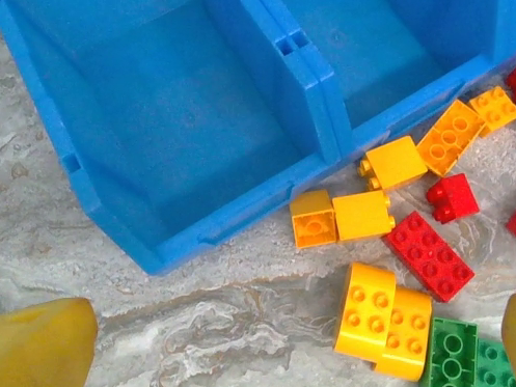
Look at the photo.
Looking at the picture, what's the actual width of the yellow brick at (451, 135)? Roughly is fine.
Roughly 31 millimeters.
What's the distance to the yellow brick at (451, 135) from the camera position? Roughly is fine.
Somewhere near 329 millimeters.
